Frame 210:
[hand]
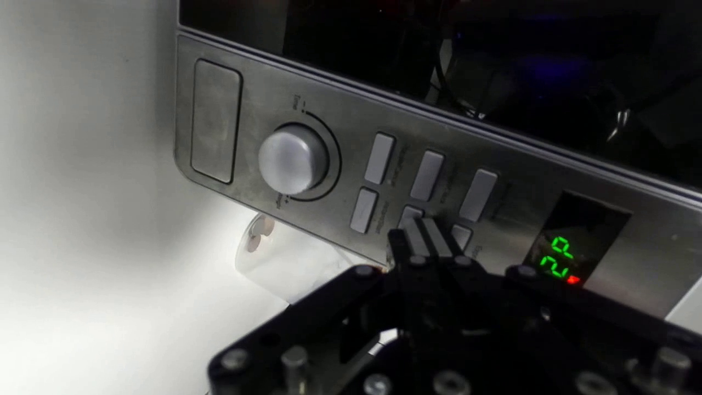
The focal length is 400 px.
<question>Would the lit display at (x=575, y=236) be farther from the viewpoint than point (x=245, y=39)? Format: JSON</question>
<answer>{"answer": false}</answer>
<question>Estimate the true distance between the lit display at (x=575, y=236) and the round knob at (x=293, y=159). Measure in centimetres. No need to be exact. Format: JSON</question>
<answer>{"answer_cm": 12}</answer>
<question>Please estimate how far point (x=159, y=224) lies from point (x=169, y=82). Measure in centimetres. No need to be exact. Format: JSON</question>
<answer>{"answer_cm": 10}</answer>
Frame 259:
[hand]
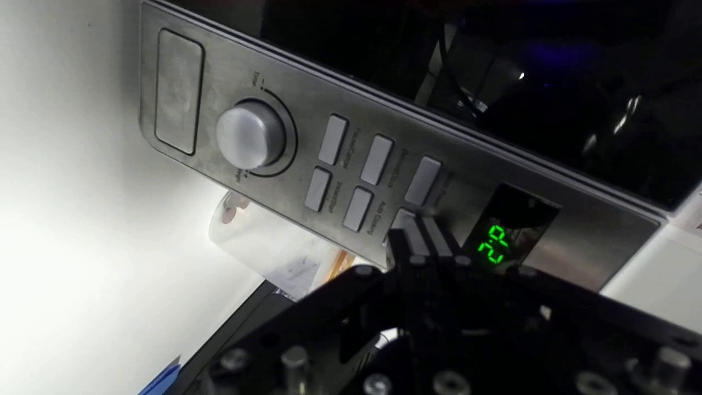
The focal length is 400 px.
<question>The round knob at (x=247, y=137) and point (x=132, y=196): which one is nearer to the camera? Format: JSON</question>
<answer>{"answer": "round knob at (x=247, y=137)"}</answer>
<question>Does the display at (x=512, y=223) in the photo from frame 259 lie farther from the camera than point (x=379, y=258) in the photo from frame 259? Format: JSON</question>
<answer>{"answer": false}</answer>
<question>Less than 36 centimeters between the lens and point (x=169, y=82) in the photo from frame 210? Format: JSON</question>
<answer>{"answer": true}</answer>
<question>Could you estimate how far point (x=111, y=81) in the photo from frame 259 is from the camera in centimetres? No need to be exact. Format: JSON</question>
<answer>{"answer_cm": 22}</answer>
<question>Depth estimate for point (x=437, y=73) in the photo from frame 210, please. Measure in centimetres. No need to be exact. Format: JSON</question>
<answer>{"answer_cm": 16}</answer>
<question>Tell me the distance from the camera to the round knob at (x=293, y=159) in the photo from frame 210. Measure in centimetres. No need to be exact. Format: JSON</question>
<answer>{"answer_cm": 19}</answer>
